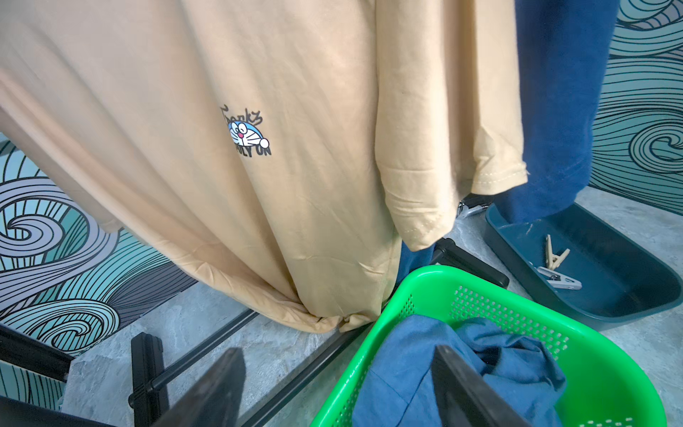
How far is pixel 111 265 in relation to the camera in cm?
48.2

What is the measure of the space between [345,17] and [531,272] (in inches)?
17.57

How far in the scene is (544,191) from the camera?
0.20m

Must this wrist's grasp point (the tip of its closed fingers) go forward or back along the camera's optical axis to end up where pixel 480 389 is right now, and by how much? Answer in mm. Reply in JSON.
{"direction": "back", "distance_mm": 27}

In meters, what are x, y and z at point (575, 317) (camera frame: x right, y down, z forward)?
(0.336, 0.130, 0.337)

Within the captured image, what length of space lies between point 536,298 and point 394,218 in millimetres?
359

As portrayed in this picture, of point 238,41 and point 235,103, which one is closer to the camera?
point 238,41

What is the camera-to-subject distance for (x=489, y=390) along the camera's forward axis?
6.8 centimetres

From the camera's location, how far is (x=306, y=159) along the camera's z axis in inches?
8.08

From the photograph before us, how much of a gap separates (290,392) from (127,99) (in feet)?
1.26

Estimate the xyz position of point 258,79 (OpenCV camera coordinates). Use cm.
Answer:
(-5.5, -9.2, 16.9)

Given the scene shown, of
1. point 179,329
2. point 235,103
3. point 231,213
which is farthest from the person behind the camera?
point 179,329

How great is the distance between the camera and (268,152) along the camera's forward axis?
20.5 cm

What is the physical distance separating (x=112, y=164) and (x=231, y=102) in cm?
14.3

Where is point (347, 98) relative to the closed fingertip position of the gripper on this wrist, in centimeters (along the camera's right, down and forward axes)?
(0.7, -12.9, 7.1)

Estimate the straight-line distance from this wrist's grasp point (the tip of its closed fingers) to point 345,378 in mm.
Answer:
238

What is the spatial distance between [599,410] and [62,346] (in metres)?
0.90

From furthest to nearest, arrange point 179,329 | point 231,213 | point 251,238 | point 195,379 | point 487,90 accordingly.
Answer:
1. point 179,329
2. point 195,379
3. point 251,238
4. point 231,213
5. point 487,90

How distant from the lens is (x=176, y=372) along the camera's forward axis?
1.359 feet

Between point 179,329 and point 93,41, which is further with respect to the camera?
point 179,329

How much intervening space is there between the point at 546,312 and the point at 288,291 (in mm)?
355

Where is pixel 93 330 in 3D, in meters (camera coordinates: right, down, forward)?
(-0.526, 0.225, 0.515)

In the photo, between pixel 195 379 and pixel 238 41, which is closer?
pixel 238 41

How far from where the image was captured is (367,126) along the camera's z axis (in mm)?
182

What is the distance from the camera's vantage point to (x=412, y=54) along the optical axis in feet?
0.45

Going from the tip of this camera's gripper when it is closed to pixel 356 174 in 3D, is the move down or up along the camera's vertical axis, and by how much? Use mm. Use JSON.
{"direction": "up", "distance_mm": 86}

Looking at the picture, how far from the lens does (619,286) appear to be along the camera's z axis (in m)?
0.40
